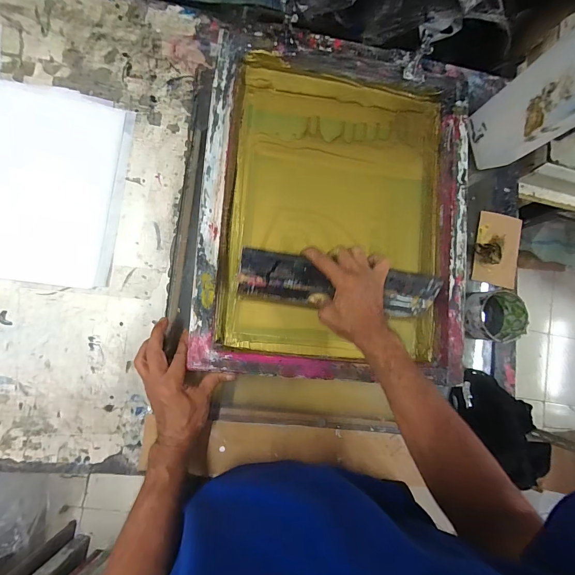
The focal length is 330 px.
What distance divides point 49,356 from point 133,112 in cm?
37.4

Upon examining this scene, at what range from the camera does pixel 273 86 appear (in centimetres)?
52.2

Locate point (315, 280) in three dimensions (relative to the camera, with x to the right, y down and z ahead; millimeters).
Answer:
(40, -10, 467)

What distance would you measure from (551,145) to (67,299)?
2.820 ft

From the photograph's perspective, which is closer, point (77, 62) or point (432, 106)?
point (77, 62)

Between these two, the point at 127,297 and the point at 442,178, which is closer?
the point at 127,297

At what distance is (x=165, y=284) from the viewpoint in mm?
485

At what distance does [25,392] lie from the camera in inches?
17.47

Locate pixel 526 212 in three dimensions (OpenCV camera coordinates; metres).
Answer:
(0.539, -0.168, 0.735)

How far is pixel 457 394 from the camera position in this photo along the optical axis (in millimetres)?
522

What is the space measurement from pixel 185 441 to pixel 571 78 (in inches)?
25.86

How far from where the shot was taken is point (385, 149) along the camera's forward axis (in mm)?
536

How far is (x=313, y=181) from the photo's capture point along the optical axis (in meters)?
0.519

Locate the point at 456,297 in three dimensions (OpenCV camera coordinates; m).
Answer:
(0.260, 0.015, 0.502)

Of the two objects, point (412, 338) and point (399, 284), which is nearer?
point (399, 284)

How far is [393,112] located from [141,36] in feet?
1.364

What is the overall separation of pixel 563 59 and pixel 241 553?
2.069 ft

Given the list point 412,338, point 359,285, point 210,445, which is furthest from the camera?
point 412,338

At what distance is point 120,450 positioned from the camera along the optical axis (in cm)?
45.3

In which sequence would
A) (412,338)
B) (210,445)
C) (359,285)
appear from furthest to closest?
(412,338) > (210,445) > (359,285)

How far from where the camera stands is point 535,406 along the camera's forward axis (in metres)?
1.462

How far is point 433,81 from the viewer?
519 millimetres

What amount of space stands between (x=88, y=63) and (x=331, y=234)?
0.446m
